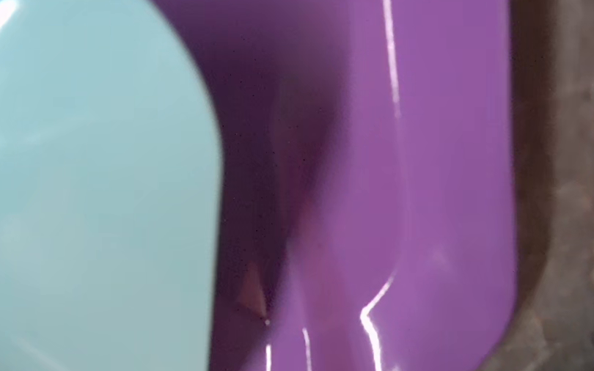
Input: Which one is more distant from the lens: the surface at (185, 76) or the surface at (353, 151)?
Output: Of the pair the surface at (185, 76) and the surface at (353, 151), the one farther out is the surface at (353, 151).
Input: How far away from the viewer does the surface at (354, 315) sit? Measure in inches.
Output: The surface at (354, 315) appears at a camera distance of 3.3 in.
Input: What's the distance from my viewpoint to the surface at (372, 171)? Measure in inches.
Output: The surface at (372, 171) sits 3.1 in from the camera.
